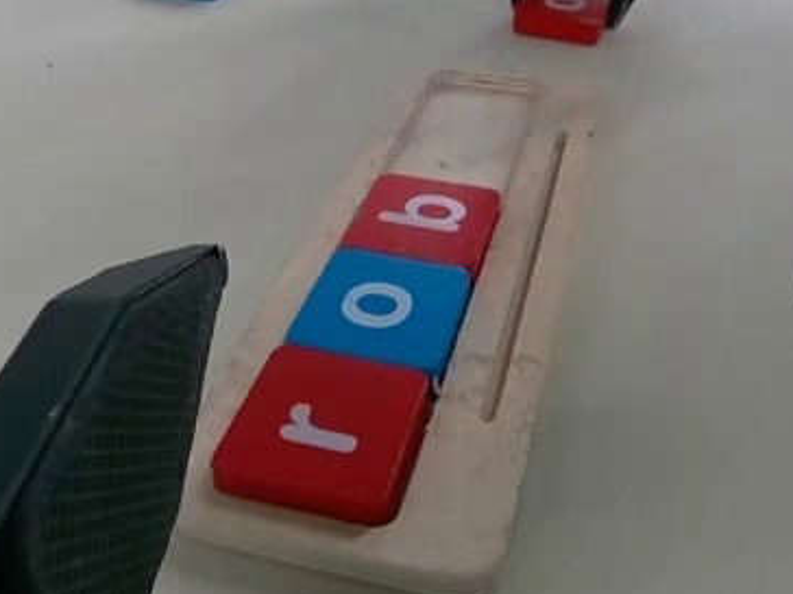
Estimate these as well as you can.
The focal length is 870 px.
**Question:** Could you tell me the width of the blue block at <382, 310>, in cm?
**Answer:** I'd estimate 3.4 centimeters.

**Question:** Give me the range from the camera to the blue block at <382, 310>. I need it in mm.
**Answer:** Somewhere near 188 millimeters.

